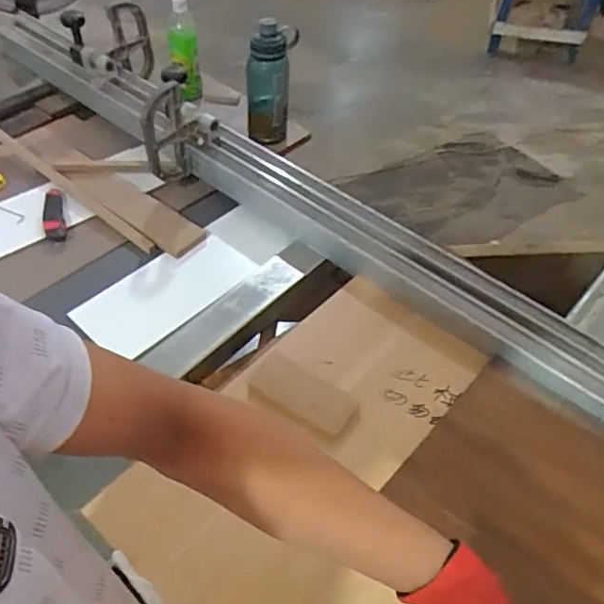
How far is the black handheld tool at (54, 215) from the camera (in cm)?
106.2
